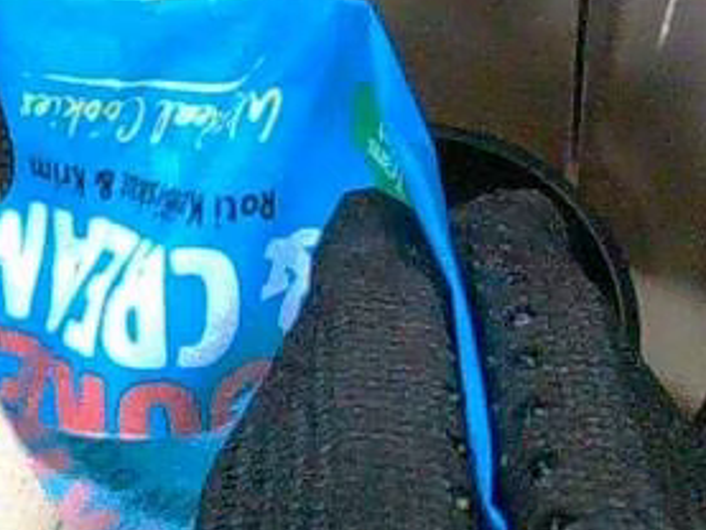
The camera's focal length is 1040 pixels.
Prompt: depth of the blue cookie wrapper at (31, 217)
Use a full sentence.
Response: Relative to the camera, the blue cookie wrapper at (31, 217) sits at a depth of 137 millimetres.

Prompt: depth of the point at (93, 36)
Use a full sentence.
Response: Relative to the camera, the point at (93, 36) sits at a depth of 119 millimetres.

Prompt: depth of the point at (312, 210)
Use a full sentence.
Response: Relative to the camera, the point at (312, 210) sits at a depth of 115 millimetres.

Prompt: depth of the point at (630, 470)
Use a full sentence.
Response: Relative to the camera, the point at (630, 470) sits at a depth of 63 millimetres.

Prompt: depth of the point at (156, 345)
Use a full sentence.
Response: Relative to the camera, the point at (156, 345) sits at a depth of 134 millimetres.

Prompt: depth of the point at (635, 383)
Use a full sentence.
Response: Relative to the camera, the point at (635, 383) sits at a depth of 69 millimetres.

